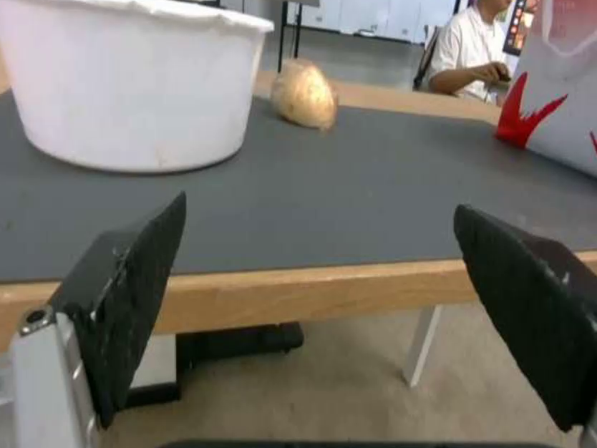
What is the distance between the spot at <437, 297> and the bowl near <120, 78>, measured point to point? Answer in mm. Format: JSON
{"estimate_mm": 257}
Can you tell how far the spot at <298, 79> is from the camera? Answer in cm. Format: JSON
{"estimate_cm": 46.3}
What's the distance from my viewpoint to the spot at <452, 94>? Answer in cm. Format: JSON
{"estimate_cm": 195.6}
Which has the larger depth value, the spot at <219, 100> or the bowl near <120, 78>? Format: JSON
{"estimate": "spot at <219, 100>"}
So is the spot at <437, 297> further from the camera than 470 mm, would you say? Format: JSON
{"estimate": false}
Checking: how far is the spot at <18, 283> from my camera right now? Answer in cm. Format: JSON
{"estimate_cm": 17.3}
